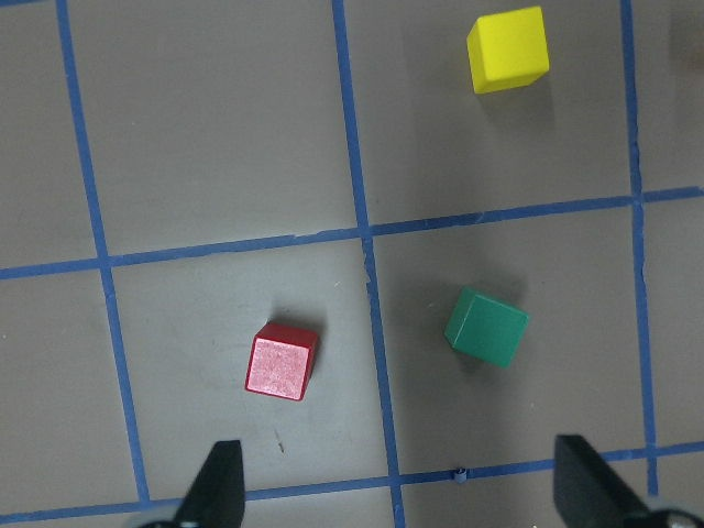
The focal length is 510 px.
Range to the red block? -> Around 40.6 cm.
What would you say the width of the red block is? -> Close to 4.9 cm.
